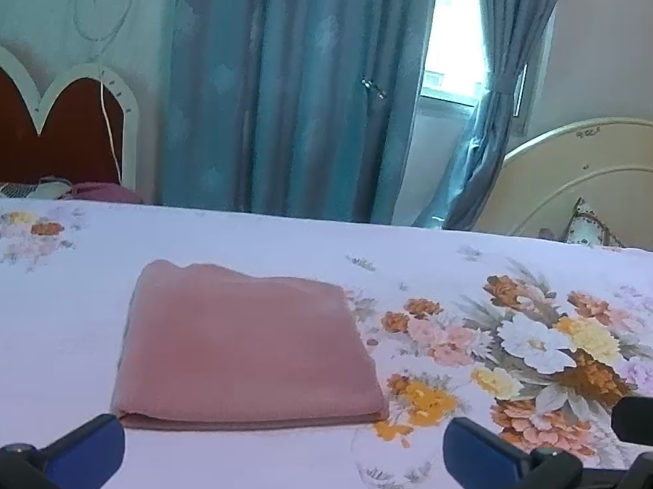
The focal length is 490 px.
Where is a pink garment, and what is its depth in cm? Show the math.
Location: (222, 348)
Endpoints: (124, 341), (373, 362)
Span in the image = √((373 - 124)² + (362 - 341)²) = 250 px
Real span ≈ 22.6 cm
Distance from the camera = focal length × real span / span in the image = 490 × 22.6 / 250 = 44.3 cm
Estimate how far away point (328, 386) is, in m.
0.401
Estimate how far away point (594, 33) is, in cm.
142.1
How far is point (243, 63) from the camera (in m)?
1.474
